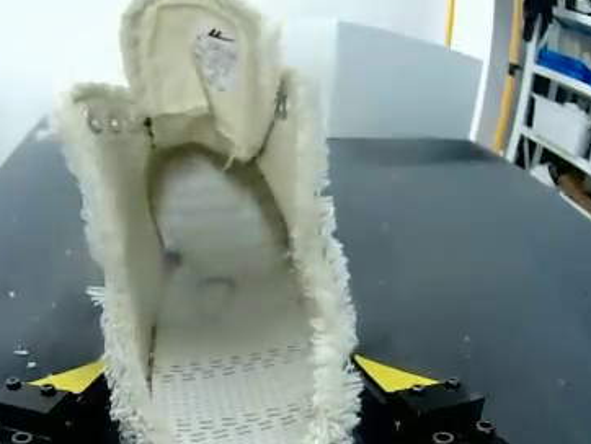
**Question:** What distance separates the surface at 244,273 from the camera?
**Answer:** 0.151 meters

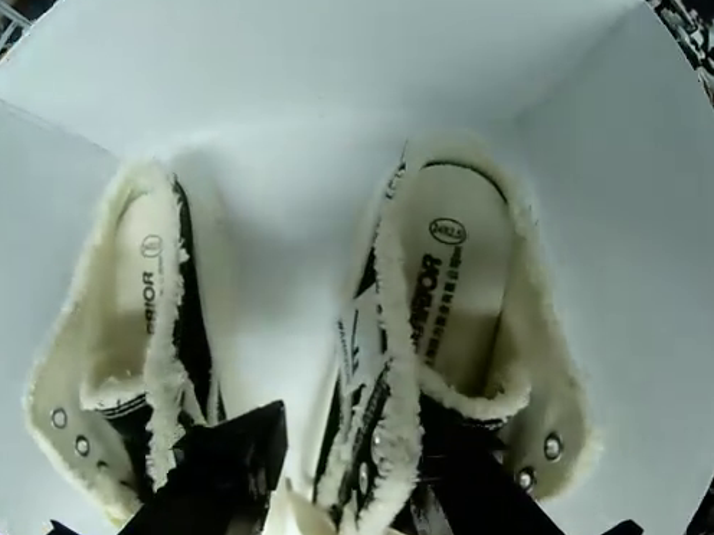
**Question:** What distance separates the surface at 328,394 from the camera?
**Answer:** 0.158 meters

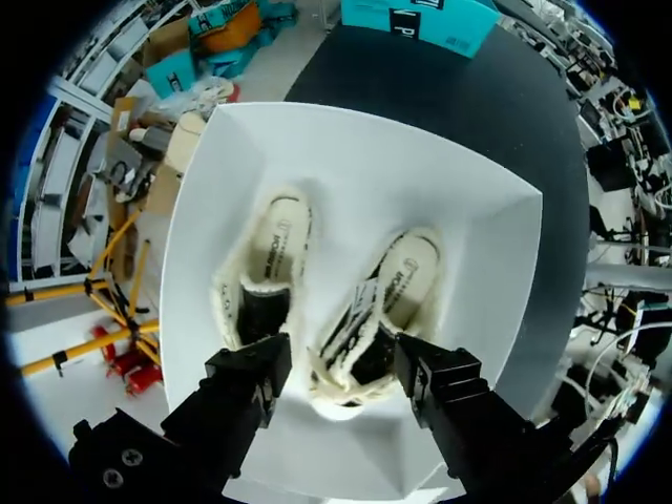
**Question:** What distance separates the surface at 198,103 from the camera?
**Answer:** 0.842 meters

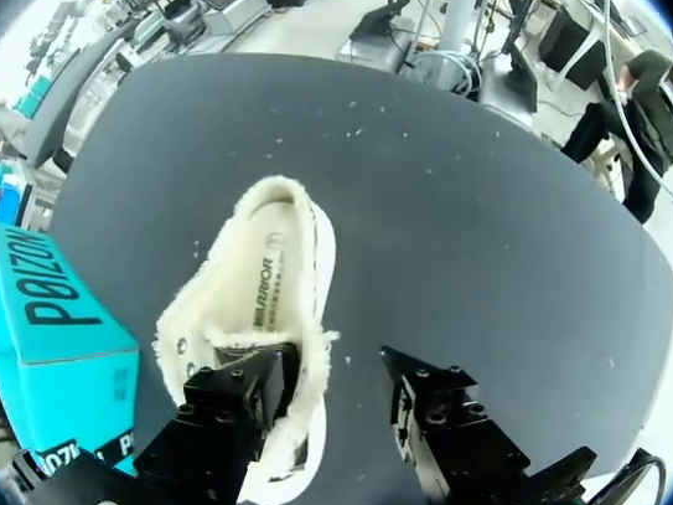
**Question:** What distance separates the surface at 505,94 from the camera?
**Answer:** 0.686 meters

